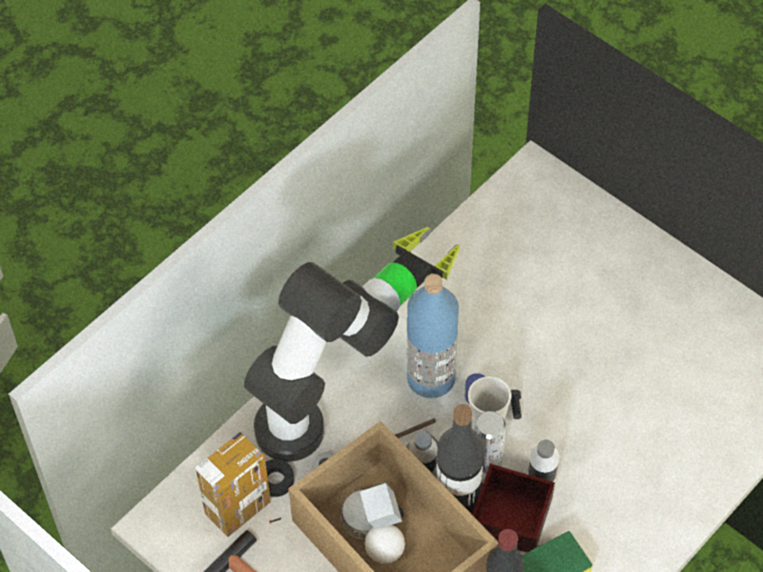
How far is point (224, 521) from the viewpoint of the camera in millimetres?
3042

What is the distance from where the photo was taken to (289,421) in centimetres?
303.6

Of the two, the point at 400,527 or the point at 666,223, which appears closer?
the point at 400,527

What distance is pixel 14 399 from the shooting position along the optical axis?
9.652ft

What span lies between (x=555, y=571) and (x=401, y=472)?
1.031ft

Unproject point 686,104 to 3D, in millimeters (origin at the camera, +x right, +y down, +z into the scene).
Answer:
(527, -314, 3129)

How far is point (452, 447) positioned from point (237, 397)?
772 mm

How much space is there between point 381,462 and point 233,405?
0.534 m

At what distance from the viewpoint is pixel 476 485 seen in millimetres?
3031

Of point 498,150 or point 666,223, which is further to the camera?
point 498,150

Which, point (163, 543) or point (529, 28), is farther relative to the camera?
point (529, 28)

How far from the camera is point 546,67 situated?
3355mm

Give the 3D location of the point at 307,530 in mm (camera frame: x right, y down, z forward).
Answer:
(-125, 414, 3061)

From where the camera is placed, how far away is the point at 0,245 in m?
4.464

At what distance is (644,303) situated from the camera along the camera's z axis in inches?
131.69

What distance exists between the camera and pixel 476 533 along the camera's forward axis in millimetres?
2972

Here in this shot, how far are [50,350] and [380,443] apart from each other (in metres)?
1.427

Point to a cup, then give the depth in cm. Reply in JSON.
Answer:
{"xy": [488, 397], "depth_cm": 317.7}
